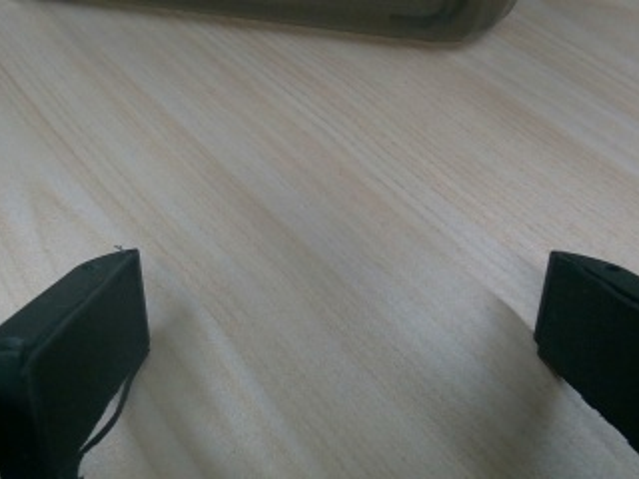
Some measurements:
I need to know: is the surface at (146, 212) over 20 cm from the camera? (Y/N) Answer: N
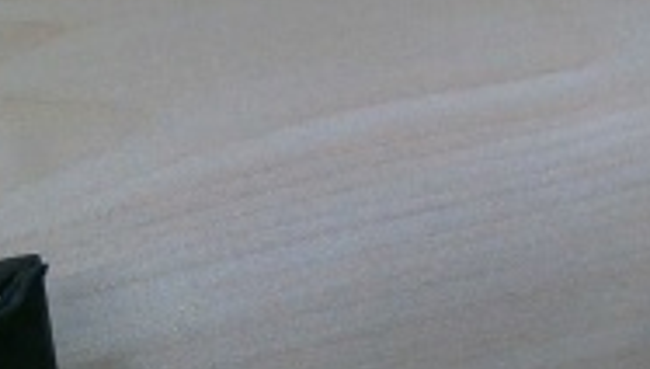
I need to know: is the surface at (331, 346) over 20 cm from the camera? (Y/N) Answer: N
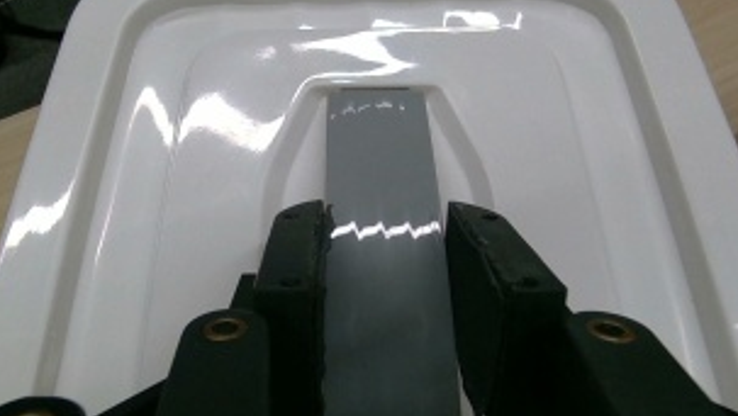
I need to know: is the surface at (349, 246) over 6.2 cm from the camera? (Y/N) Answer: Y
